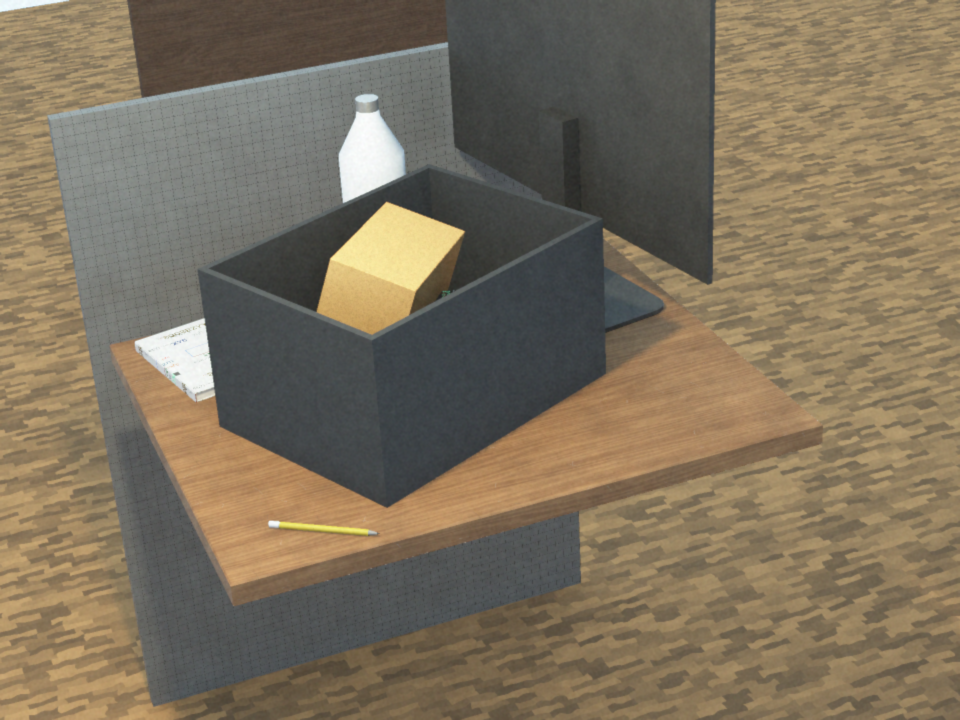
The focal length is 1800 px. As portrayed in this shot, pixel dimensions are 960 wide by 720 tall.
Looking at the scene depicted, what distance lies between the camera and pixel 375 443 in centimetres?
205.1

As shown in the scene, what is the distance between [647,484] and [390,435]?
31.7 cm

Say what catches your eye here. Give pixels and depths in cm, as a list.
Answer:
- monitor (597, 118): 233.5 cm

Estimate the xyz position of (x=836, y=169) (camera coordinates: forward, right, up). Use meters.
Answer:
(4.722, 0.933, 0.499)

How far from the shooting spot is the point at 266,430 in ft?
7.209

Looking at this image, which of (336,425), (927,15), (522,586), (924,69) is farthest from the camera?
(927,15)

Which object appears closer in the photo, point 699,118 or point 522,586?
point 699,118

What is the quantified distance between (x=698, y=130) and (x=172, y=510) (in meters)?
1.094

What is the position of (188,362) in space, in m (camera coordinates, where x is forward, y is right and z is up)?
(2.394, -0.387, -0.003)

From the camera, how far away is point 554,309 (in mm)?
2212

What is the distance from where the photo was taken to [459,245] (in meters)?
2.263

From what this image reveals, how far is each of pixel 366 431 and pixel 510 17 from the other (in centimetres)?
68.9

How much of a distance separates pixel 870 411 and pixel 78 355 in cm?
173.1

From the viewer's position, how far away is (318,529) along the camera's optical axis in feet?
6.710

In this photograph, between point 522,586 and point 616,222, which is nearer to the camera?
point 616,222

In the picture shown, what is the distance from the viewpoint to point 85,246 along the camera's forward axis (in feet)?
8.355

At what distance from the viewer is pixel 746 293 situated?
4.123 metres

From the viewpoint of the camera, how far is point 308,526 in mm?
2048
